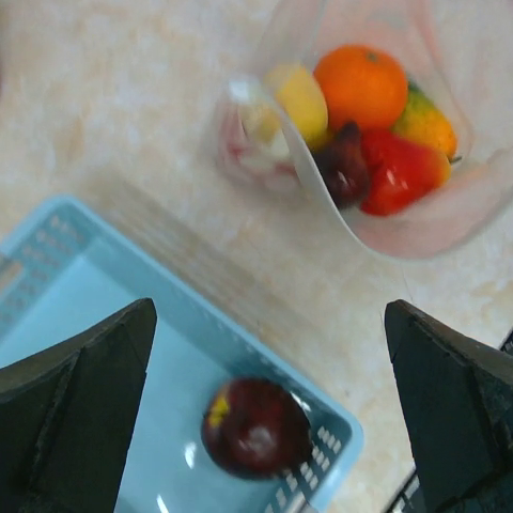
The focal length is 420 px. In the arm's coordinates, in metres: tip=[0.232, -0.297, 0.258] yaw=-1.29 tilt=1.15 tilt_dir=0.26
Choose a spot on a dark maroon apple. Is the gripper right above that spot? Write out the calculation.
Dark maroon apple: at (254, 428)
Going straight down, the gripper lands at: (264, 344)
Gap right in the picture ≈ -0.007 m
Gap up in the picture ≈ -0.057 m
Picture right, in the arm's axes = (cos(yaw), sin(yaw)) = (cos(-1.29), sin(-1.29)) = (0.277, -0.961)
Picture up, in the arm's axes = (-sin(yaw), cos(yaw)) = (0.961, 0.277)
Move = gap right × picture right + gap up × picture up = -0.007 × (0.277, -0.961) + (-0.057) × (0.961, 0.277) = (-0.057, -0.009) m
Target = tip + move = (0.232, -0.297) + (-0.057, -0.009) = (0.175, -0.306) m
Distance to move = √((-0.057)² + (-0.009)²) = 0.058 m
Lined up (within 0.02 m)? 0.058 ≥ 0.02, so no
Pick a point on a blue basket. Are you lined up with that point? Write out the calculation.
Blue basket: at (64, 271)
Going straight down, the gripper lands at: (264, 344)
Gap right in the picture ≈ -0.184 m
Gap up in the picture ≈ 0.071 m
Picture right, in the arm's axes = (cos(yaw), sin(yaw)) = (cos(-1.29), sin(-1.29)) = (0.277, -0.961)
Picture up, in the arm's axes = (-sin(yaw), cos(yaw)) = (0.961, 0.277)
Move = gap right × picture right + gap up × picture up = -0.184 × (0.277, -0.961) + 0.071 × (0.961, 0.277) = (0.017, 0.196) m
Target = tip + move = (0.232, -0.297) + (0.017, 0.196) = (0.249, -0.101) m
Distance to move = √(0.017² + 0.196²) = 0.197 m
Lined up (within 0.02 m)? 0.197 ≥ 0.02, so no
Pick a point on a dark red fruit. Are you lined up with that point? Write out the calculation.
Dark red fruit: at (340, 162)
Going straight down, the gripper lands at: (264, 344)
Gap right in the picture ≈ 0.051 m
Gap up in the picture ≈ 0.119 m
Picture right, in the arm's axes = (cos(yaw), sin(yaw)) = (cos(-1.29), sin(-1.29)) = (0.277, -0.961)
Picture up, in the arm's axes = (-sin(yaw), cos(yaw)) = (0.961, 0.277)
Move = gap right × picture right + gap up × picture up = 0.051 × (0.277, -0.961) + 0.119 × (0.961, 0.277) = (0.128, -0.016) m
Target = tip + move = (0.232, -0.297) + (0.128, -0.016) = (0.360, -0.313) m
Distance to move = √(0.128² + (-0.016)²) = 0.129 m
Lined up (within 0.02 m)? 0.129 ≥ 0.02, so no
